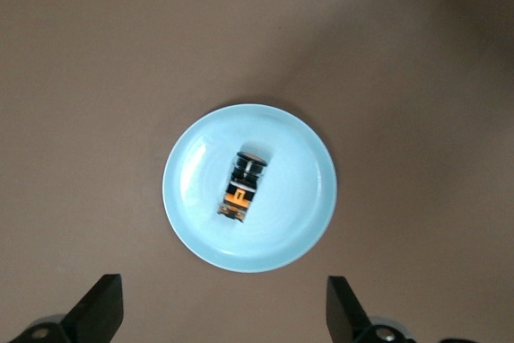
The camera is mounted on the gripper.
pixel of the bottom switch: not in this picture
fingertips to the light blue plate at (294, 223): 24 centimeters
